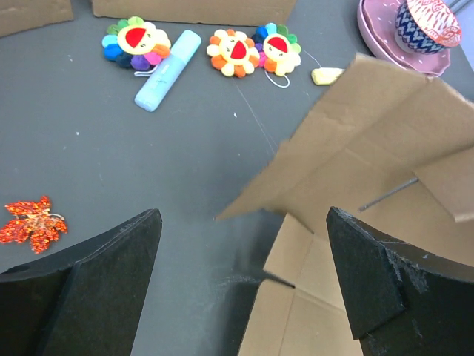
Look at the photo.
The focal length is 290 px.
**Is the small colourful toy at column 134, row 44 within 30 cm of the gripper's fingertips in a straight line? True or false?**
True

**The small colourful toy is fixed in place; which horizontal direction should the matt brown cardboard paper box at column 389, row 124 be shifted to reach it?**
Left

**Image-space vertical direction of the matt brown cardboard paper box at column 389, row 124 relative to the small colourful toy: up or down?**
Down

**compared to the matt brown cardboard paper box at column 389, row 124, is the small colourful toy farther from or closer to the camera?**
Farther

